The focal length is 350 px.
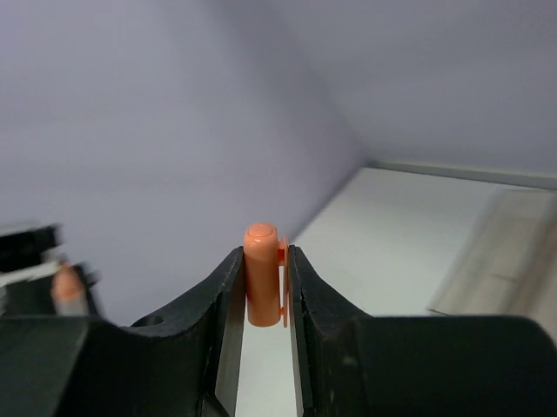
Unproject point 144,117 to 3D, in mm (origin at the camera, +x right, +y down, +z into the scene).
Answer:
(-281, -193, 706)

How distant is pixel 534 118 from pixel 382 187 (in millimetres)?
340

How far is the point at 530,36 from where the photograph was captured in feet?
1.39

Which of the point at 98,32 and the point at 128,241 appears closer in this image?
the point at 98,32

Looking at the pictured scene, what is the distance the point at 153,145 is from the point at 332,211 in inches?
17.44

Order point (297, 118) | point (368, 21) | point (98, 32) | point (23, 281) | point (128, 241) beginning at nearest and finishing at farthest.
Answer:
point (23, 281) → point (368, 21) → point (98, 32) → point (128, 241) → point (297, 118)

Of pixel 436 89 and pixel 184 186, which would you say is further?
pixel 184 186

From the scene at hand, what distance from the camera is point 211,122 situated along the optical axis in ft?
2.51

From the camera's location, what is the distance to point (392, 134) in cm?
78.9

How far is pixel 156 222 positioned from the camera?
2.498ft

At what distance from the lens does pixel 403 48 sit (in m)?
0.58

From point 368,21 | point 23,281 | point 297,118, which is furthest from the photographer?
point 297,118

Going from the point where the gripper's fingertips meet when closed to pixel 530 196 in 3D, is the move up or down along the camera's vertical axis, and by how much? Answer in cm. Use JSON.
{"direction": "up", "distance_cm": 4.1}

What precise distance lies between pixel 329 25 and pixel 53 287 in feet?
2.09

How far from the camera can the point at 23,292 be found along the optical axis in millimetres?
293

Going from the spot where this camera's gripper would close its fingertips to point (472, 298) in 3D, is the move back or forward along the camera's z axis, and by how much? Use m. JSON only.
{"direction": "forward", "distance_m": 0.322}

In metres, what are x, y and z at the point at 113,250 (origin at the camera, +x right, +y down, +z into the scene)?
(-0.358, 0.085, 0.736)

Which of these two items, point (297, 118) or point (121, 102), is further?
point (297, 118)

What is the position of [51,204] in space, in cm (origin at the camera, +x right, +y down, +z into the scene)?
(-44.9, -1.3, 66.9)

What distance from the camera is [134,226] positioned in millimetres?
744

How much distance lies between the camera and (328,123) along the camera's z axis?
888mm

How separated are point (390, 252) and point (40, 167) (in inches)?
26.82

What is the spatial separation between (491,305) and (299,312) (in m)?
0.47

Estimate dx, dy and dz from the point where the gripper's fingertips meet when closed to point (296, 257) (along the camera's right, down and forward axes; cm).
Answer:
(1.1, -0.2, -2.5)

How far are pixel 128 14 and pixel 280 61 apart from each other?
32.9cm

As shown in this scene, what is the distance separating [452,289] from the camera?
0.51 m

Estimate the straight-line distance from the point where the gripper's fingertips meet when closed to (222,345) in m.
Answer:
0.11
